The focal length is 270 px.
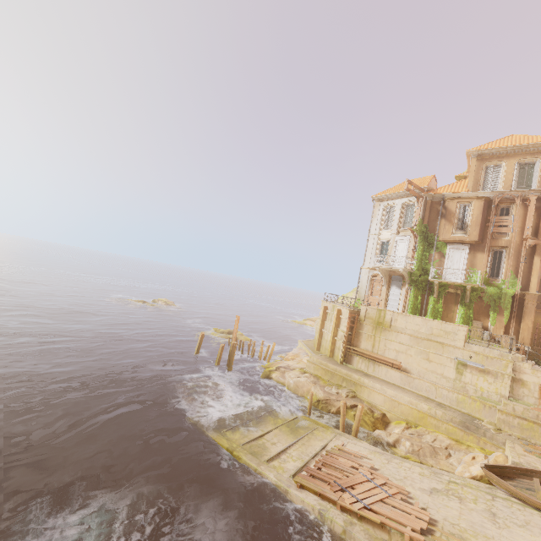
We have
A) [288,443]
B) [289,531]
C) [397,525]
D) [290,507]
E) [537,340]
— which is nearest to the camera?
[397,525]

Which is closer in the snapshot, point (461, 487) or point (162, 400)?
point (461, 487)

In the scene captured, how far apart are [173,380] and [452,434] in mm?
20858

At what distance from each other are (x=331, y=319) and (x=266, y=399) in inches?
446

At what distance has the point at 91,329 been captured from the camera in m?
33.8

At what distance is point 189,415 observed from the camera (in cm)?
1766

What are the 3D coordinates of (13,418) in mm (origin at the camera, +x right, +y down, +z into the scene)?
(-14123, 8167, 14891)

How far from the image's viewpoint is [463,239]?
24094 millimetres

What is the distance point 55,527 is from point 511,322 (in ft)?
97.8

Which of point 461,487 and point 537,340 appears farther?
point 537,340

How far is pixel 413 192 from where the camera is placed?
25.7 meters

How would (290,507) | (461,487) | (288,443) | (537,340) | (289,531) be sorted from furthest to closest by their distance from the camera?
(537,340) > (288,443) > (461,487) > (290,507) > (289,531)

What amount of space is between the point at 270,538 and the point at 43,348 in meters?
25.8

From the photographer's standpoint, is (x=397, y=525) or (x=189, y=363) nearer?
(x=397, y=525)

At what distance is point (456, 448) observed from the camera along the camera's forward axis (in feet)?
52.2

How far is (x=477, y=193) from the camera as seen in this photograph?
24094 mm

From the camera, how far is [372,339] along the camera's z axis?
23.6 m

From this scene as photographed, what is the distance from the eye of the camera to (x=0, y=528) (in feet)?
30.5

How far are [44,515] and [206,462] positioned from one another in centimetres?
660

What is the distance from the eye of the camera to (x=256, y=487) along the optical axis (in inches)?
496

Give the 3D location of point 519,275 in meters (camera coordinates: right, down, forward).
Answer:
(19.94, 0.44, 21.67)

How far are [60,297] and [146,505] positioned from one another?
1983 inches

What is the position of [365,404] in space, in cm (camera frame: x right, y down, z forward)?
(720, 1015, 2048)
